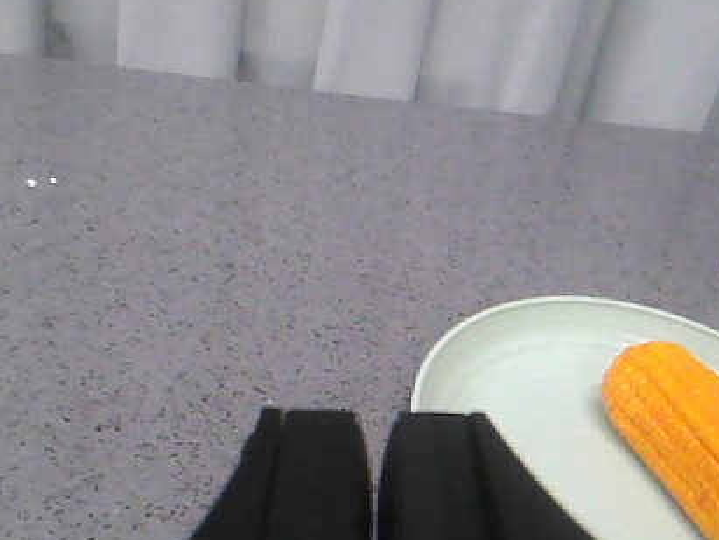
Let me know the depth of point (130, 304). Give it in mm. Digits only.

423

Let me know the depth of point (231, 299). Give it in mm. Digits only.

436

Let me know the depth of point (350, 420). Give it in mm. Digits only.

113

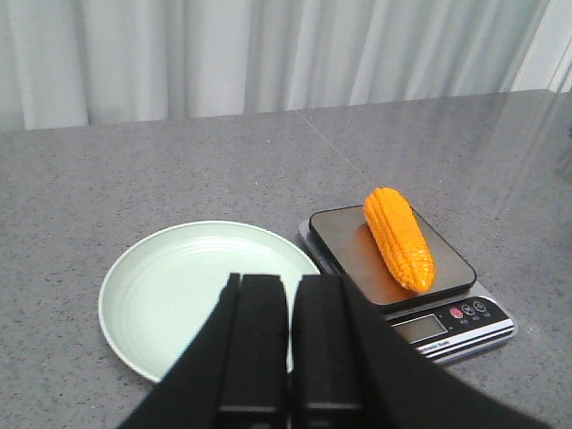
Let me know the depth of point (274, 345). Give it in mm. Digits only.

88

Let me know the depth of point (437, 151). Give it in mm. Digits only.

750

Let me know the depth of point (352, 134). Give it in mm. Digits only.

768

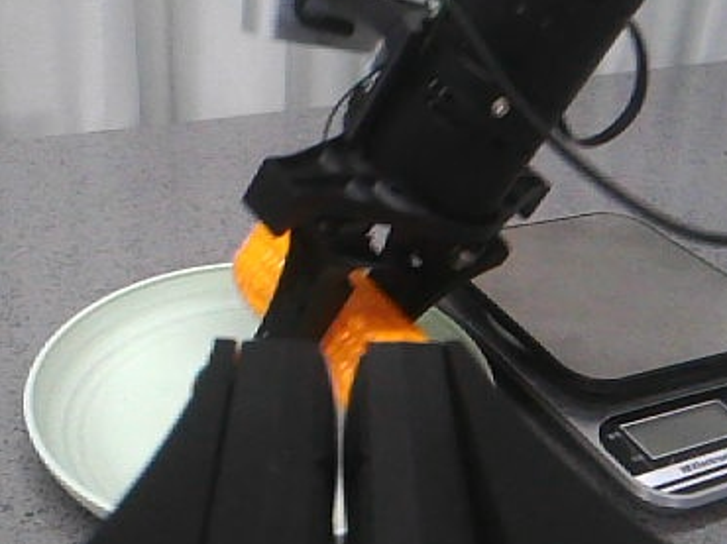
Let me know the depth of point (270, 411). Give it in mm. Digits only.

100

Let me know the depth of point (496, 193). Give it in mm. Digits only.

355

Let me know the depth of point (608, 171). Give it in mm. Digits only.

716

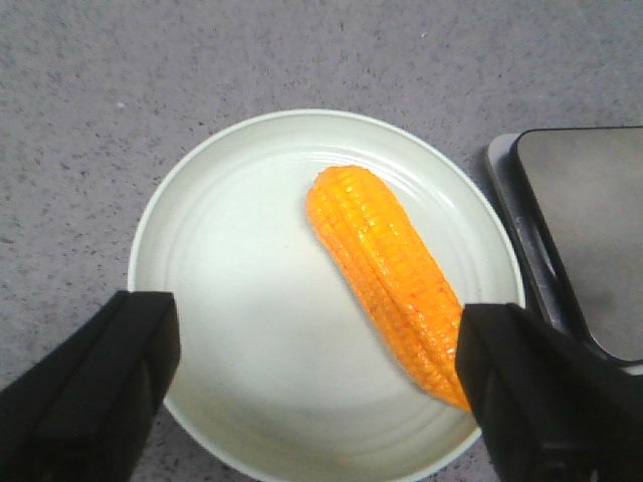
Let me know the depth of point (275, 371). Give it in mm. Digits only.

241

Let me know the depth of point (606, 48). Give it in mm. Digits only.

420

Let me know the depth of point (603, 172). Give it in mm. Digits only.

309

